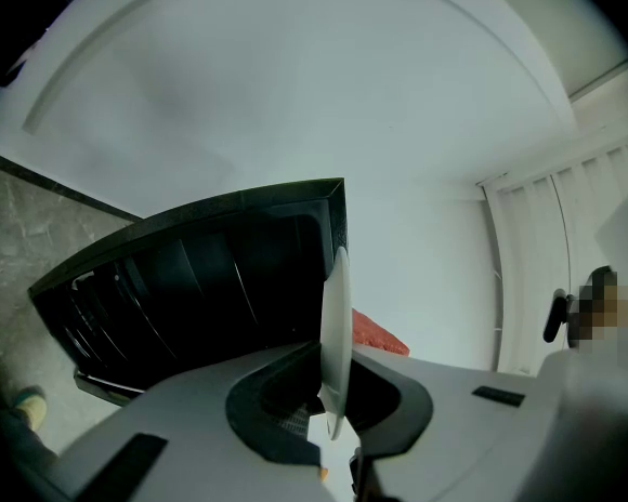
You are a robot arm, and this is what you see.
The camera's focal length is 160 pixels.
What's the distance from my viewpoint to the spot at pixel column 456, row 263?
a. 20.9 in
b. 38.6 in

b

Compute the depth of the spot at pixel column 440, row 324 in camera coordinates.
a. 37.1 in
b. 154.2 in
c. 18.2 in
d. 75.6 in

a

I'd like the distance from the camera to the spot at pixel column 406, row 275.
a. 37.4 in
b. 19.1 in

a

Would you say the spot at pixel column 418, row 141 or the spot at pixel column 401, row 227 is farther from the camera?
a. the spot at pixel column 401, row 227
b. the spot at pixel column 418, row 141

a

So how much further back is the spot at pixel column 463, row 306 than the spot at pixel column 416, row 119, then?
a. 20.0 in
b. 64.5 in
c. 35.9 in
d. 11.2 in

a

